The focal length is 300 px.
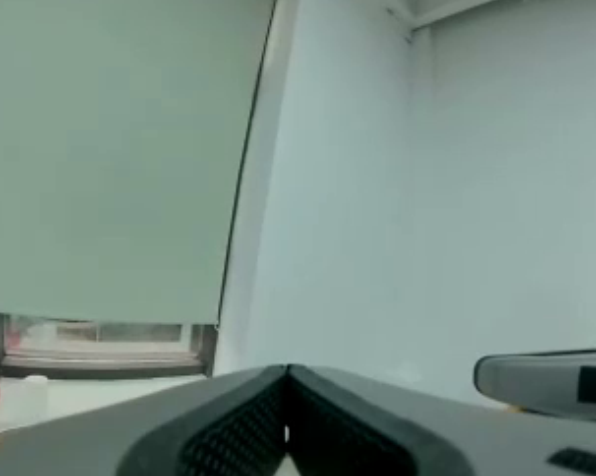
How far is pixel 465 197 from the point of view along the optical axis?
155.3 cm

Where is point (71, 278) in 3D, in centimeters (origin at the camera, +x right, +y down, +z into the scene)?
(-79.6, 15.1, 89.4)

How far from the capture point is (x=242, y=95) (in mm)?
1275

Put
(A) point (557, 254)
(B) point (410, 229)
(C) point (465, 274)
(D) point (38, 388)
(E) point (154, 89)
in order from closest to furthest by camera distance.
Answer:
(D) point (38, 388) → (E) point (154, 89) → (A) point (557, 254) → (C) point (465, 274) → (B) point (410, 229)

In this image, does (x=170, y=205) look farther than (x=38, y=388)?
Yes

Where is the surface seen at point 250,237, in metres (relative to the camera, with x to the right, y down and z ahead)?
(-0.192, -0.003, 1.196)

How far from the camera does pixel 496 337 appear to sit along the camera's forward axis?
1347mm

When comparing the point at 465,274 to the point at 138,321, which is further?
the point at 465,274

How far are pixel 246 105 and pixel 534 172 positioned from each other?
1.48m

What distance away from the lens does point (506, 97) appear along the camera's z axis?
139.7 centimetres

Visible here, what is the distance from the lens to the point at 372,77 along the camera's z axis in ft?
5.08

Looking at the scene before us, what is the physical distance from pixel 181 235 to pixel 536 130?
5.962ft

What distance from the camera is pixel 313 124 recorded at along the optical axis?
128.1 cm

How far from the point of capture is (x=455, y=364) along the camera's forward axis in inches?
58.22

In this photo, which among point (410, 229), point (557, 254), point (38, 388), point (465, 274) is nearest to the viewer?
point (38, 388)

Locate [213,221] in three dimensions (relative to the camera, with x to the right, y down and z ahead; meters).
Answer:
(-0.360, -0.070, 1.233)

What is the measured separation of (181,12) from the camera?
3.428 feet

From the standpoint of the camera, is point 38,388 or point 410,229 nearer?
point 38,388

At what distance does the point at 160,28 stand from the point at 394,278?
1.75 metres

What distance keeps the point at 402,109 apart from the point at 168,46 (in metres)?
1.40

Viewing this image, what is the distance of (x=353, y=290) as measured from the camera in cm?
149.0

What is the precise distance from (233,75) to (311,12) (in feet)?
1.71

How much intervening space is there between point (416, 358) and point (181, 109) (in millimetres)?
1795
